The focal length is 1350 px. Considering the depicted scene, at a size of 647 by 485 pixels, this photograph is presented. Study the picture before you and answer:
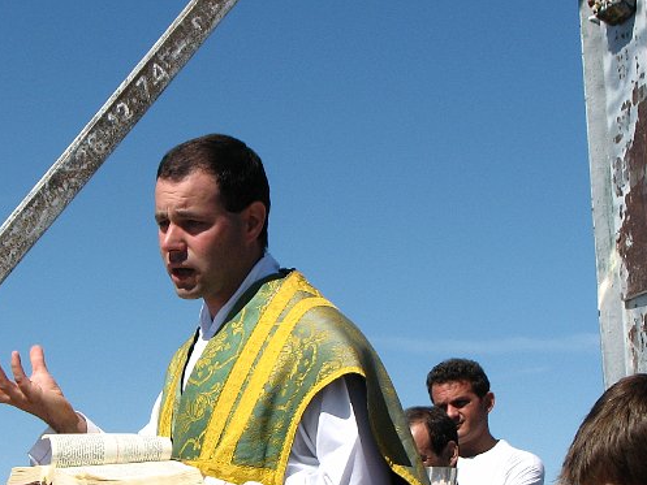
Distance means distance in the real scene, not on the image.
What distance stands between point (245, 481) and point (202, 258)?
630 millimetres

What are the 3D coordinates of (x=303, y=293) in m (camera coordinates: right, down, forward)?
(-0.05, 0.14, 3.75)

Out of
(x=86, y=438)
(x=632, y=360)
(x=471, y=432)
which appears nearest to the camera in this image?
(x=86, y=438)

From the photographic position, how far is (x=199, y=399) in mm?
3620

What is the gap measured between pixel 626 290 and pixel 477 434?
1819 mm

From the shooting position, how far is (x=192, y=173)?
366cm

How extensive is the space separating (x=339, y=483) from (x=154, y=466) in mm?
452

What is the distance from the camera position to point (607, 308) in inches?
199

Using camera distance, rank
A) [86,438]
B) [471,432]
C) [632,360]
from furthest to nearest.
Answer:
[471,432] → [632,360] → [86,438]

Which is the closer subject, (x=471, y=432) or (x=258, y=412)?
(x=258, y=412)

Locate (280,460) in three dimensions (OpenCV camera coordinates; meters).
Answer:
(-0.11, 0.55, 3.41)

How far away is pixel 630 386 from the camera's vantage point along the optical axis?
9.16 ft

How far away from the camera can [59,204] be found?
147 inches

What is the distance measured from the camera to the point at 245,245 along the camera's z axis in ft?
12.3

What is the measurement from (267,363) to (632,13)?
6.72ft

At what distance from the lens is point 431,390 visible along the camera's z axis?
6.56 meters

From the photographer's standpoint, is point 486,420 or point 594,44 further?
point 486,420

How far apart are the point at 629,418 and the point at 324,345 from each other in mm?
994

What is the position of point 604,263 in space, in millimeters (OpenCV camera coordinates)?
(1060, 79, 5116)

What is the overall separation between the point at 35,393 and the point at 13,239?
16.5 inches

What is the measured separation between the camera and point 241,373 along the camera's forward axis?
356cm

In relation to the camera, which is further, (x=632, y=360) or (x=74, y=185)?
(x=632, y=360)

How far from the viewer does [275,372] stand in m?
3.48
